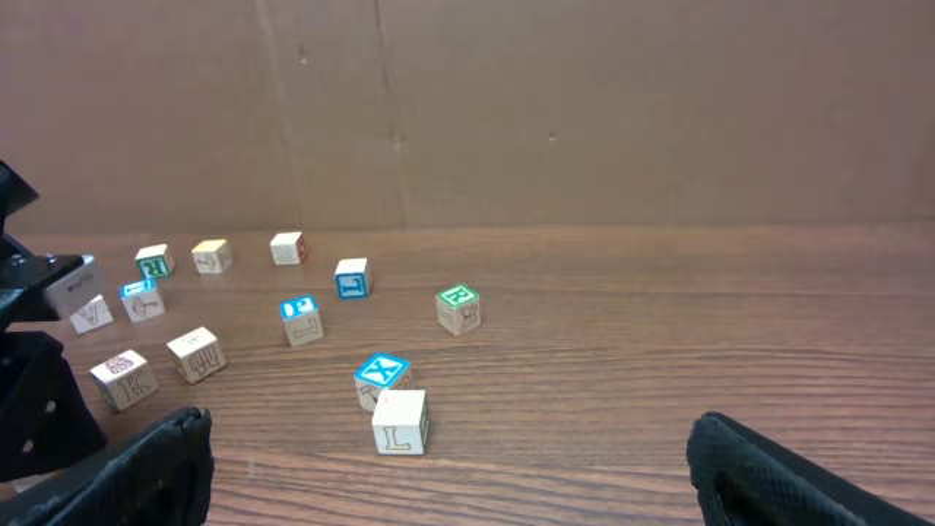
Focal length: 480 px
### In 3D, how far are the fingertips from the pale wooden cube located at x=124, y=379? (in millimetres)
The gap is 372 millimetres.

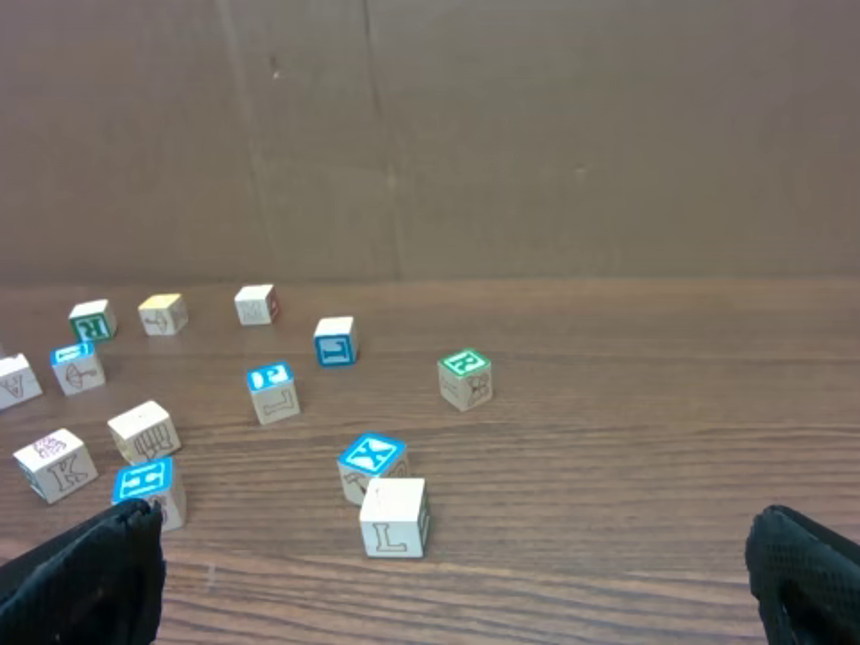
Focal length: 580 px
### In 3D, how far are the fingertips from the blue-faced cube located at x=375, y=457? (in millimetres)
The gap is 249 millimetres.

